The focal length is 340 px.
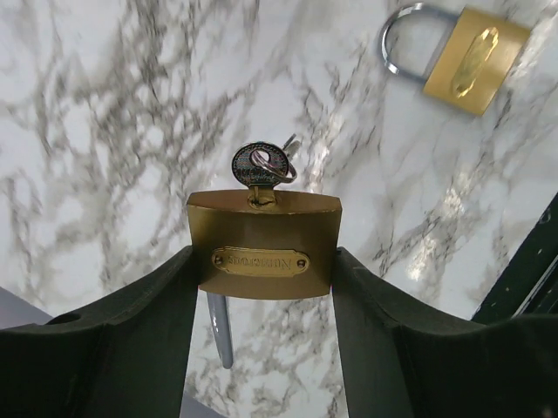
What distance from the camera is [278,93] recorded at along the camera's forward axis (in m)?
0.313

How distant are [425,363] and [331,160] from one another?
0.898 ft

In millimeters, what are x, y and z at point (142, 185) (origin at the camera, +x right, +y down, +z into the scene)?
(-153, -30, 375)

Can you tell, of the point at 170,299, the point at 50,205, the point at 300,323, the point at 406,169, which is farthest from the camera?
the point at 50,205

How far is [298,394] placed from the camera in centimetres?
38.5

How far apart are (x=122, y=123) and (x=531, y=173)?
389 mm

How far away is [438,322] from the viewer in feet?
0.233

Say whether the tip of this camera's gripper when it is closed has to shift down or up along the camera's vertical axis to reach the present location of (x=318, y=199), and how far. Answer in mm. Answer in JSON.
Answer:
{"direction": "up", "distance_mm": 24}

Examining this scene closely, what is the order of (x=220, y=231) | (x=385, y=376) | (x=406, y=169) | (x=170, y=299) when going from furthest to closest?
(x=406, y=169) > (x=220, y=231) > (x=170, y=299) > (x=385, y=376)

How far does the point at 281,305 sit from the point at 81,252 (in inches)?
10.20

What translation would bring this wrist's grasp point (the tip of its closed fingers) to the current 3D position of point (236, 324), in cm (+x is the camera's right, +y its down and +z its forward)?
(-4.4, 10.7, 23.5)

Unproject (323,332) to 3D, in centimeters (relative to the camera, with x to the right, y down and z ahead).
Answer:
(4.4, 12.5, 35.8)

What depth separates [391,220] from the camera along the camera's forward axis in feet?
1.028

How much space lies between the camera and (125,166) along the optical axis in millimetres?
375

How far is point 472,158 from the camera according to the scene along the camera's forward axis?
284 mm

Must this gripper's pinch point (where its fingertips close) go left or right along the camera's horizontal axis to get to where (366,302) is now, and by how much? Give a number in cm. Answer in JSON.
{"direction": "right", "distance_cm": 2.8}

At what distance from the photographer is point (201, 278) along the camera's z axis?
5.44 inches

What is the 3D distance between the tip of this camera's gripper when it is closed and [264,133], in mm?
200

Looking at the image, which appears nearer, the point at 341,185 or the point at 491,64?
the point at 491,64

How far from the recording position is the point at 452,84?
10.29 inches

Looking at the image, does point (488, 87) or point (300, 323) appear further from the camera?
point (300, 323)

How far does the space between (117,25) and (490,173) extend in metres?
0.378

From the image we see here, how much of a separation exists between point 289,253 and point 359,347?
0.147ft

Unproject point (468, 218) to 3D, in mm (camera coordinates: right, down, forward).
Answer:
(163, 4, 295)

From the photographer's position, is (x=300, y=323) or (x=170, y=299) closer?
(x=170, y=299)

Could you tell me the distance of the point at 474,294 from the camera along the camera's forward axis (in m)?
0.309

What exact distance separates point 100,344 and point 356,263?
3.39 inches
